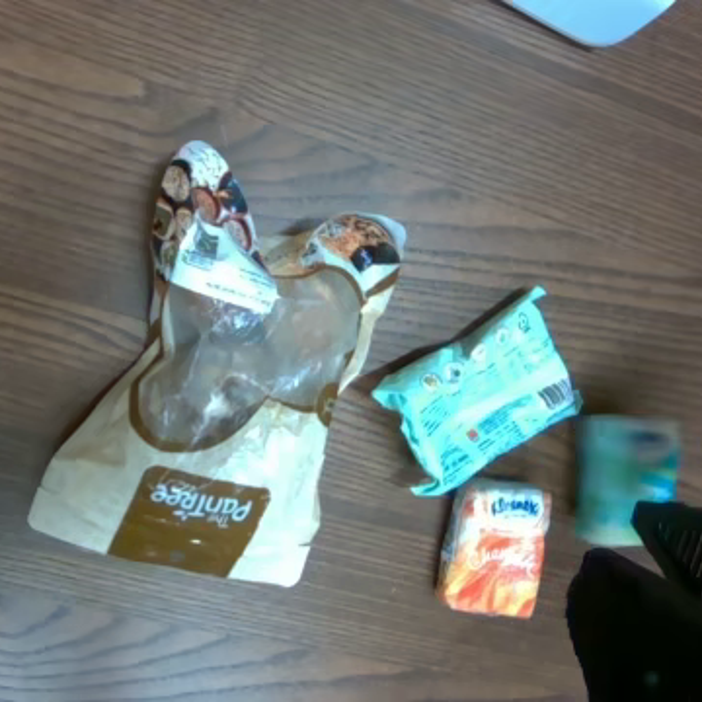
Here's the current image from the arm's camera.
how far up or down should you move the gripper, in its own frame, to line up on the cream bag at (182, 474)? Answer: Down: 11.9 cm.
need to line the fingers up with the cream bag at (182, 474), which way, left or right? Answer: Left.
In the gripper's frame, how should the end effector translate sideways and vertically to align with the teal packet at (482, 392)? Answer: Right: 12.1 cm; down: 10.3 cm.
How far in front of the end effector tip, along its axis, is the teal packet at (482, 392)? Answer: Around 23.6 cm.
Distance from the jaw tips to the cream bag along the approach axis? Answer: Around 18.4 cm.
